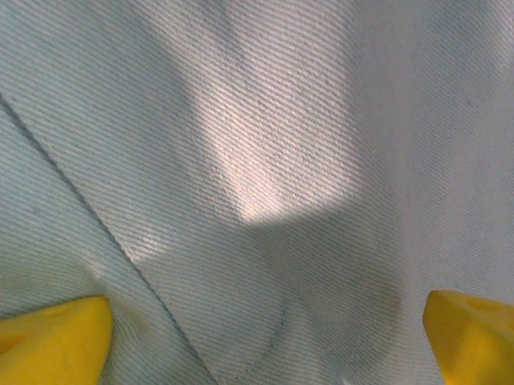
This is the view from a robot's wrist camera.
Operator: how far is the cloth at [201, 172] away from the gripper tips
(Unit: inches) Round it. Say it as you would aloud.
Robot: two inches
